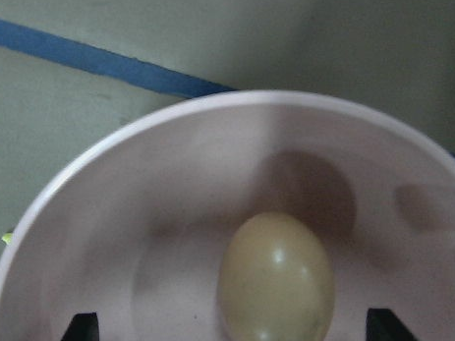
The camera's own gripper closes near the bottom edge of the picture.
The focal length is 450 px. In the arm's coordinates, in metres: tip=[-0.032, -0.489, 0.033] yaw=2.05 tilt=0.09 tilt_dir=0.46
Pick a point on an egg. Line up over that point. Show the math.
Egg: at (275, 283)
Where the gripper would land: (228, 317)
Error right in the image ≈ 0.016 m
Error up in the image ≈ 0.015 m
Image right, in the arm's axes = (cos(yaw), sin(yaw)) = (cos(2.05), sin(2.05)) = (-0.461, 0.887)
Image up, in the arm's axes = (-sin(yaw), cos(yaw)) = (-0.887, -0.461)
Move = error right × image right + error up × image up = 0.016 × (-0.461, 0.887) + 0.015 × (-0.887, -0.461) = (-0.021, 0.007) m
Target = tip + move = (-0.032, -0.489) + (-0.021, 0.007) = (-0.053, -0.482) m
Distance to move = √((-0.021)² + 0.007²) = 0.022 m
Lined up before moving (within 0.02 m)? 0.022 ≥ 0.02, so no
